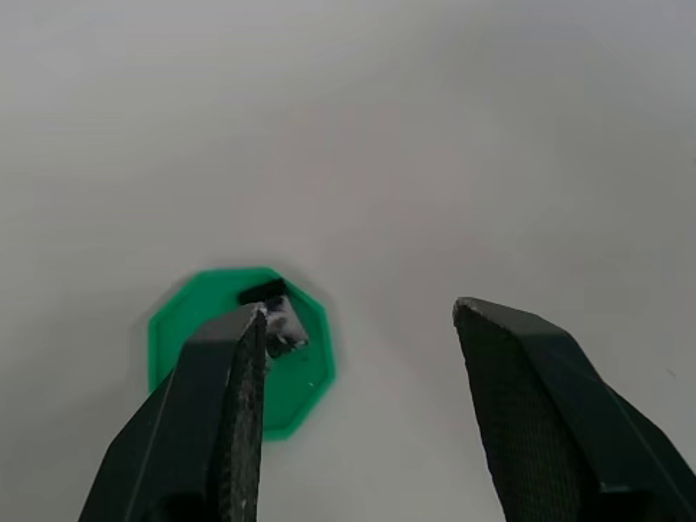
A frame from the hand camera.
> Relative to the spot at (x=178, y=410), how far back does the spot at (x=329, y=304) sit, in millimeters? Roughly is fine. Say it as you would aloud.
ninety-four millimetres
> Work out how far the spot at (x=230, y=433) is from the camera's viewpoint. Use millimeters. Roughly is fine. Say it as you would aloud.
sixty-six millimetres
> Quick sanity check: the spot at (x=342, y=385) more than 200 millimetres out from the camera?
no
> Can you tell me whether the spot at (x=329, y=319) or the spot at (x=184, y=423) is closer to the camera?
the spot at (x=184, y=423)
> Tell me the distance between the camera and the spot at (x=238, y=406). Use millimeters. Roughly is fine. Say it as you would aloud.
seventy-one millimetres
